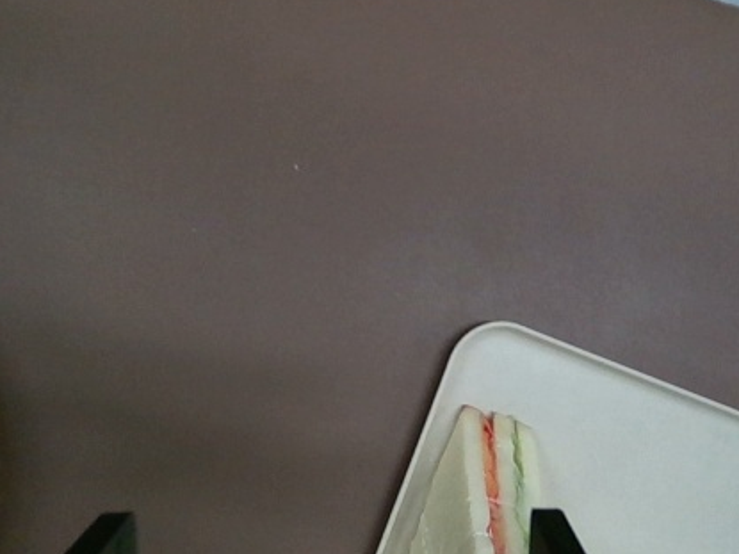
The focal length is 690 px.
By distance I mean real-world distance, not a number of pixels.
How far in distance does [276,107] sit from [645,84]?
0.245 m

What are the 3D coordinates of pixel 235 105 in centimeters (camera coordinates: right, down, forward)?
(-8.3, -10.7, 43.5)

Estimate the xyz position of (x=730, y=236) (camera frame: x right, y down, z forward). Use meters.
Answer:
(0.242, -0.027, 0.441)

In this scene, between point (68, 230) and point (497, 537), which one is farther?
point (68, 230)

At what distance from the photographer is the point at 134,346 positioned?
0.425 meters

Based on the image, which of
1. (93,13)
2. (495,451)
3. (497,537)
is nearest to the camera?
(497,537)

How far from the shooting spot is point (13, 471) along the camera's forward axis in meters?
0.418

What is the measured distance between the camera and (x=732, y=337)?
438 mm

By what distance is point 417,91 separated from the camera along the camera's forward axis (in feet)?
1.441

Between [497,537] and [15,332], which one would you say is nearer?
[497,537]

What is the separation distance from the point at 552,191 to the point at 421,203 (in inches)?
3.42

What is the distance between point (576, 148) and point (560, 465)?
203 millimetres

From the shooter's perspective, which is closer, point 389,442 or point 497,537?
point 497,537

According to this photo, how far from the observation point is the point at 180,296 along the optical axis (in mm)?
428

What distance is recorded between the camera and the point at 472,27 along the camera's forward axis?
0.443m

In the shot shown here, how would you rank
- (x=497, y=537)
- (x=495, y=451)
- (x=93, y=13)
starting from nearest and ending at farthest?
(x=497, y=537) → (x=495, y=451) → (x=93, y=13)

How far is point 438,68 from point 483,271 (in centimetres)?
13.5

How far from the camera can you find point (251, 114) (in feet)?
1.427

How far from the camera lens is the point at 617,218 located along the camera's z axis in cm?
43.9

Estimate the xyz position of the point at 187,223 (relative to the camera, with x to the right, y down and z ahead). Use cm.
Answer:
(-10.9, -3.3, 43.0)

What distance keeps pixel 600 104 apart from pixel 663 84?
0.047m

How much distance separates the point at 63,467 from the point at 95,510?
31mm

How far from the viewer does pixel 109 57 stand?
43.4 cm
